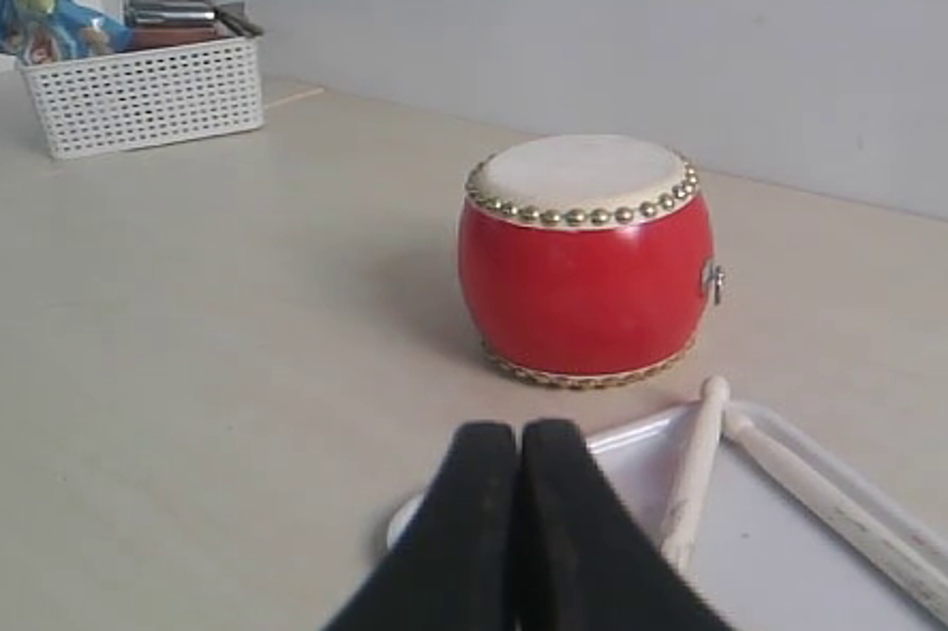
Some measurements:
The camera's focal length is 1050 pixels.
<question>The drum at pixel x=589, y=274 — how wide is it in reality?</question>
<answer>13.4 centimeters</answer>
<question>Camera distance of the drum at pixel x=589, y=274?</question>
<answer>51.7 centimeters</answer>
<question>What's the depth of the tray at pixel x=784, y=580 in this frame?</question>
<answer>41.2 centimeters</answer>
